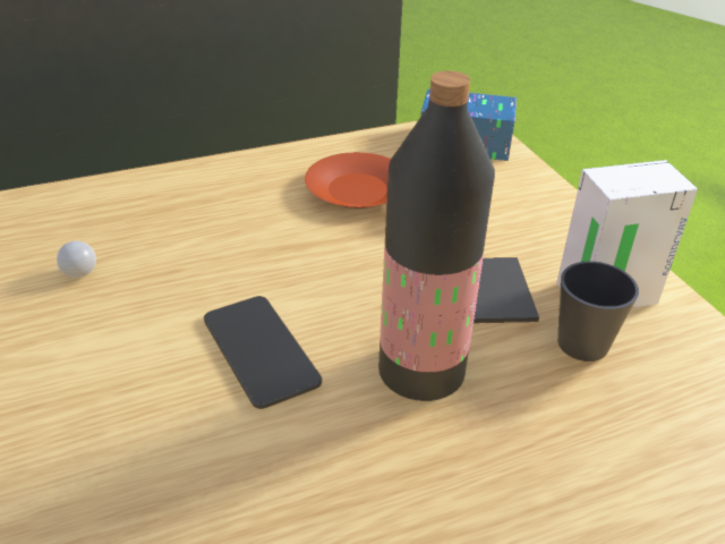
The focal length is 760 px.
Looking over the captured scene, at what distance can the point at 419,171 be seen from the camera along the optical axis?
595 millimetres

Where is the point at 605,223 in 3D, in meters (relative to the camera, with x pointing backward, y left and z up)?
(-0.766, -0.244, 0.048)

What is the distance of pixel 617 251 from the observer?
0.793 meters

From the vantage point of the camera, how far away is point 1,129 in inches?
51.99

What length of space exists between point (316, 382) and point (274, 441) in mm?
76

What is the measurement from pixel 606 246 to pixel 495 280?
0.456 ft

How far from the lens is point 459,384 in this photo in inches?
29.39

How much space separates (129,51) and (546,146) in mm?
1874

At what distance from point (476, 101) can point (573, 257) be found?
0.374 m

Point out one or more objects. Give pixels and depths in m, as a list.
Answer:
- ball (76, 260): 0.845 m
- phone (262, 351): 0.772 m
- plate (350, 179): 1.052 m
- cup (587, 321): 0.743 m

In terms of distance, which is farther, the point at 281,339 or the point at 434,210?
the point at 281,339

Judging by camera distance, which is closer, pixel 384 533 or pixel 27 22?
pixel 384 533

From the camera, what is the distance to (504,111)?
109.4 cm

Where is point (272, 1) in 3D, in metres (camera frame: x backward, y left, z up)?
(-1.371, 0.163, 0.488)

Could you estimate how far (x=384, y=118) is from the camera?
1607 mm

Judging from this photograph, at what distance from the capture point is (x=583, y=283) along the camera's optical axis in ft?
2.607

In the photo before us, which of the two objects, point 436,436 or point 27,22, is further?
point 27,22

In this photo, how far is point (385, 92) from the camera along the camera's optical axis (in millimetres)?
1571
